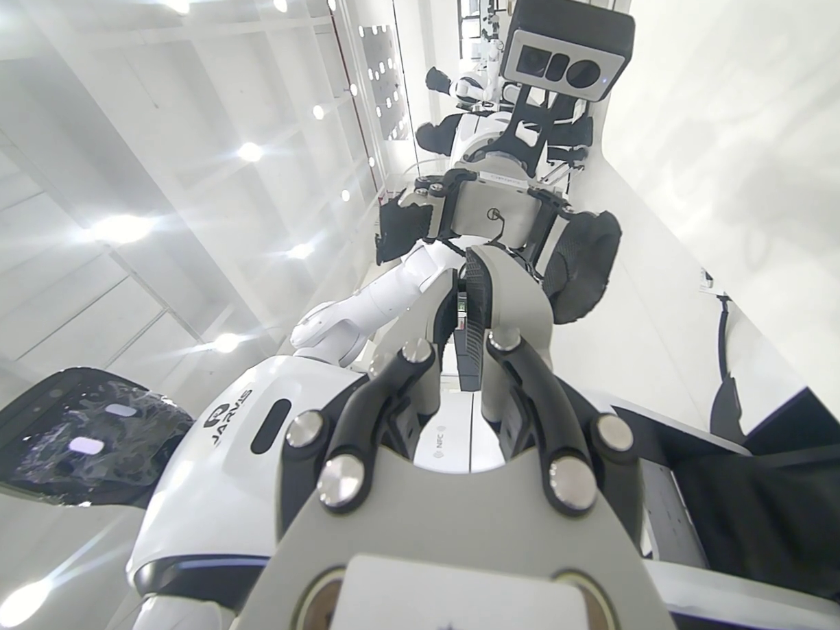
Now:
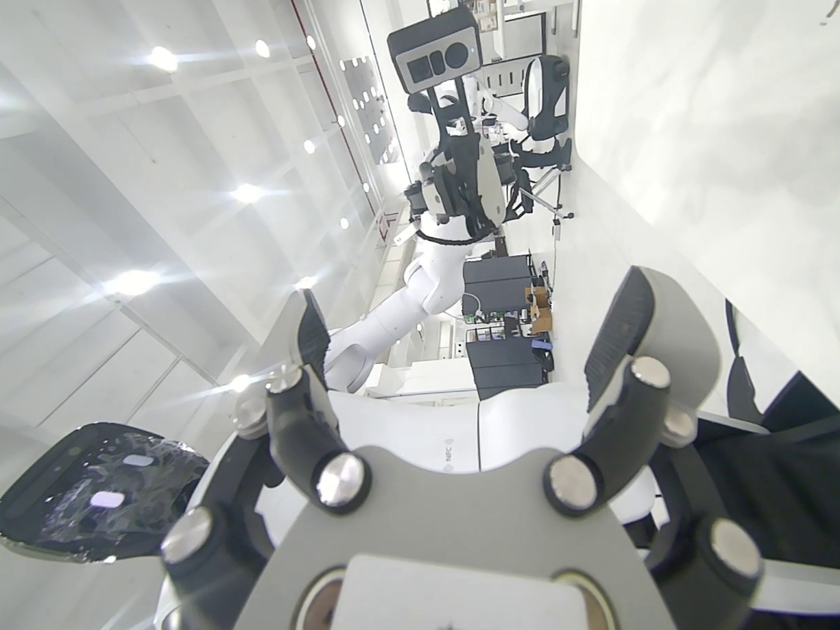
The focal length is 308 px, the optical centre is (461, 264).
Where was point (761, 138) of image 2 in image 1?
[823, 161]
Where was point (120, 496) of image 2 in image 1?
[99, 444]
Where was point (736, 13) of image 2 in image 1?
[816, 24]
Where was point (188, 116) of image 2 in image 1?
[196, 63]
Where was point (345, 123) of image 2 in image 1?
[357, 93]
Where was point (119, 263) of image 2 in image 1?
[112, 207]
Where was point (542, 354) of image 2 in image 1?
hidden
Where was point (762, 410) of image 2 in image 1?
[746, 431]
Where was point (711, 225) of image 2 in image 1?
[747, 244]
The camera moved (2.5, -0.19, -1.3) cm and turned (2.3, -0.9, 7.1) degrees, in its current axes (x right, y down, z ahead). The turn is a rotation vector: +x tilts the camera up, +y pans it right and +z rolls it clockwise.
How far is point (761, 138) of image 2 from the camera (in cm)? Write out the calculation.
Same point in image 1: (823, 161)
Lens distortion: small
Without the rotation = (823, 161) rotated by (-2.3, 0.9, -7.1) degrees = (814, 129)
Parallax in x = 814 − 761 = 53 px
Pixels from centre = 814 − 461 = 353 px
Depth = (focal length × move right − pixels from centre × move ahead) ÷ parallax = (308 × 2.5 − 353 × (-1.3)) ÷ 53 = (770 − (-458.9)) ÷ 53 = 1228.9 ÷ 53 = 23.2 cm
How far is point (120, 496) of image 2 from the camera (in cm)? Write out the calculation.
Same point in image 1: (99, 444)
Lens distortion: small
Without the rotation = (99, 444) rotated by (-2.3, 0.9, -7.1) degrees = (126, 502)
Parallax in x = 126 − 120 = 6 px, too small to triangulate
Depth by eye ≈ 44.4 cm
